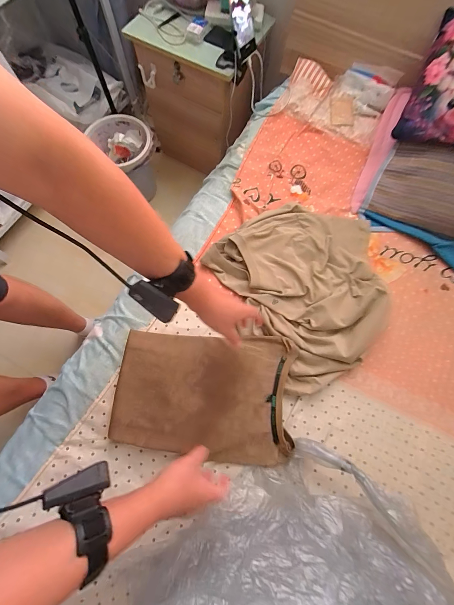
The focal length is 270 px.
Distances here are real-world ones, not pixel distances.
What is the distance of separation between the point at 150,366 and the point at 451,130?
917mm

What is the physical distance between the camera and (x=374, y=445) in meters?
0.570

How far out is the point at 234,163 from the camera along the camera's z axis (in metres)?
0.792

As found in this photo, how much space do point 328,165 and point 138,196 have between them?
2.300 feet

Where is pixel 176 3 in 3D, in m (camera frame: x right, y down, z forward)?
(-0.175, -1.033, 0.927)

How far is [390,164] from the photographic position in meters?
0.738

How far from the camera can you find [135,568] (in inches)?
19.04

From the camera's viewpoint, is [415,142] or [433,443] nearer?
[433,443]

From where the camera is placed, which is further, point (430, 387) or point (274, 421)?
point (430, 387)

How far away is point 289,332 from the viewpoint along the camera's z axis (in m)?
0.617

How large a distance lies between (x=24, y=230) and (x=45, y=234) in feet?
0.249

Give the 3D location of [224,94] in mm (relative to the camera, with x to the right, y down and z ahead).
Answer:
(-7, -699, 905)

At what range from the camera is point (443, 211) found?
70.6cm

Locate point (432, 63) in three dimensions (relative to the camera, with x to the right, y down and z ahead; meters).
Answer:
(0.519, -0.604, 0.677)

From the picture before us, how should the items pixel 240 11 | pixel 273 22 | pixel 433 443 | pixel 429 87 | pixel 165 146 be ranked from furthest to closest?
pixel 165 146
pixel 273 22
pixel 240 11
pixel 429 87
pixel 433 443

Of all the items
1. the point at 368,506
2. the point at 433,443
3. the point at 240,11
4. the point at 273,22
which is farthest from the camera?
the point at 273,22

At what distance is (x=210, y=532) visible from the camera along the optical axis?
464 millimetres

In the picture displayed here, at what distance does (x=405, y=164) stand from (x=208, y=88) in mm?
678

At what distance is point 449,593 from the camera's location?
407 millimetres

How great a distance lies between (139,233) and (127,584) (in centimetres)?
61.8

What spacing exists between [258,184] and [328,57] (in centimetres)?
62.8

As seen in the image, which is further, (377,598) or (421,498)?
(421,498)

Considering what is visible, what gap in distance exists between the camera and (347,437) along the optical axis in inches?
22.68
